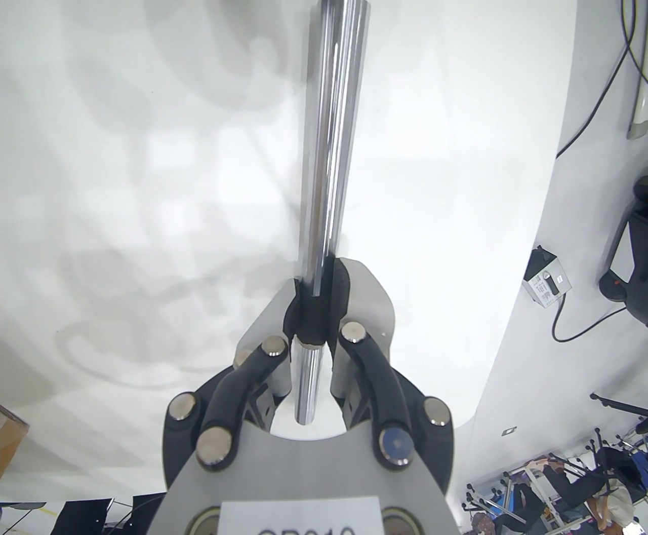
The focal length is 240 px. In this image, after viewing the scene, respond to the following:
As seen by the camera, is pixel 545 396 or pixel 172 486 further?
pixel 545 396

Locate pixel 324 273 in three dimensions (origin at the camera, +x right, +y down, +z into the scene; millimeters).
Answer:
(5, 3, 119)

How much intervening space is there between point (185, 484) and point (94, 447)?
25.1 cm

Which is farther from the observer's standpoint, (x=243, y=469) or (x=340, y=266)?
(x=340, y=266)

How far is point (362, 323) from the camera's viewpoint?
90 mm

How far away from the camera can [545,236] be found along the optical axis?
0.874 m

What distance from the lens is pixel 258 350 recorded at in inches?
3.25

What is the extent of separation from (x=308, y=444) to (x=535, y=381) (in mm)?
2030

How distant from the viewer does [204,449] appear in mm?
57

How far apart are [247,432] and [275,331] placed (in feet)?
0.120

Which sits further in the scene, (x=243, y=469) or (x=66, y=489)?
(x=66, y=489)

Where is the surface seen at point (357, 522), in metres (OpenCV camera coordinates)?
(0.009, 0.052, 0.049)

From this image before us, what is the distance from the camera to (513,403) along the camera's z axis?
150.3cm

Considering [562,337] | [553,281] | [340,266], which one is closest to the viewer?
[340,266]

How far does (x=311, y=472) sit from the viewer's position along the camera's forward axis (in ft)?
0.184

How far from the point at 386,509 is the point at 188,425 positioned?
0.171 feet

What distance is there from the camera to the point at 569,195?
0.803m

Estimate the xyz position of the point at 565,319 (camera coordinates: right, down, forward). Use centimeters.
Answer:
(126.3, 24.2, 113.9)

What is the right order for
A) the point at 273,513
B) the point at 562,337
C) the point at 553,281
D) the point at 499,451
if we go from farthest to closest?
the point at 499,451 → the point at 562,337 → the point at 553,281 → the point at 273,513

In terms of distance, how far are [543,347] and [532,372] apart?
0.626 ft

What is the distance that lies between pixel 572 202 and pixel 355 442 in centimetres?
124.2

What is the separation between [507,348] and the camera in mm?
1269

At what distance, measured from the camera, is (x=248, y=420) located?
70 millimetres
